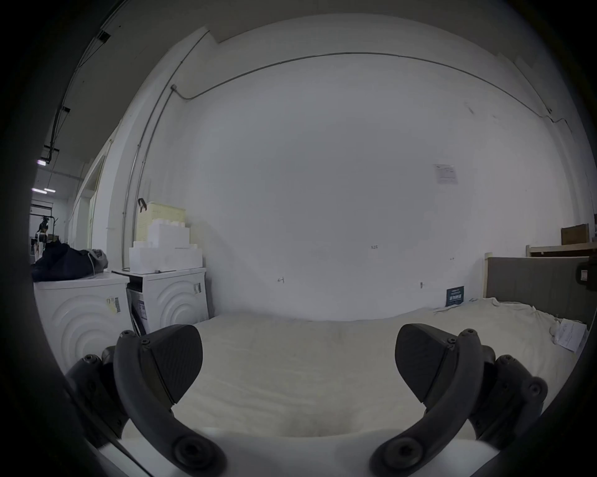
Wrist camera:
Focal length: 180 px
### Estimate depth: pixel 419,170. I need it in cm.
It's about 104.2 cm away.

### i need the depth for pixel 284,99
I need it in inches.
Pixel 284,99 sits about 52.6 in away.

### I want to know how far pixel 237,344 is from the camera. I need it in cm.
About 72.7 cm from the camera.

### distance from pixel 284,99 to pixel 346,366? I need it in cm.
Close to 201.9 cm.

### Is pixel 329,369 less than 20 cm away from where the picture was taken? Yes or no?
No

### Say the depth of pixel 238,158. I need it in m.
The camera is 1.389 m from pixel 238,158.

